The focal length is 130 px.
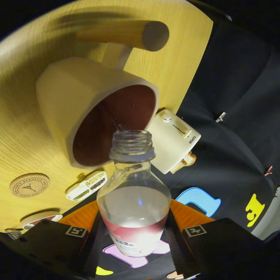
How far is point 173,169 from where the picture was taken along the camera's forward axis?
440mm

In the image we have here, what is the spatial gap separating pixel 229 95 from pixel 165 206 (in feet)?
3.235

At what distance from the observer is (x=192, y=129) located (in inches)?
14.79

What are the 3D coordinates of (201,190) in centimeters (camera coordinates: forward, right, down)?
(63.2, 36.6, 33.8)

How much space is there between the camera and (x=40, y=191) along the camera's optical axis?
0.190 metres

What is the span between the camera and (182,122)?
38.8 cm

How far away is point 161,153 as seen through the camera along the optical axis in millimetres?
390

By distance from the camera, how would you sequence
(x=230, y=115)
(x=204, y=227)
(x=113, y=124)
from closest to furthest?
(x=204, y=227)
(x=113, y=124)
(x=230, y=115)

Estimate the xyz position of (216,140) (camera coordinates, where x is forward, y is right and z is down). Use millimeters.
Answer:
(834, 576, -8)

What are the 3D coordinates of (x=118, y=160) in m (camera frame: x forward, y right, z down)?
(0.086, -0.015, 0.016)

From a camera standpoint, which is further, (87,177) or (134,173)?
(87,177)

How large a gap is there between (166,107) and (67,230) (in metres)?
0.451

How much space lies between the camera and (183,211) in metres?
0.097

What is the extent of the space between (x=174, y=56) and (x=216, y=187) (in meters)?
0.806

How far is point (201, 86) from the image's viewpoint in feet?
2.658

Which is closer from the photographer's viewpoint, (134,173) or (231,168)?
(134,173)

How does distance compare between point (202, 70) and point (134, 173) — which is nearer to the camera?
point (134, 173)

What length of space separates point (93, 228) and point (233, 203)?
943 millimetres

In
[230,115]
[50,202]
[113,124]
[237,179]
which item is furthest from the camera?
[230,115]

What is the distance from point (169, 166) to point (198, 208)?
17.65 inches

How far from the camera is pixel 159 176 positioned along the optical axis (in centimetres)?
66.3

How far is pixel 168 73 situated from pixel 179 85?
12.1 cm

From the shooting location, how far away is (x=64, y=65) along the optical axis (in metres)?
0.076
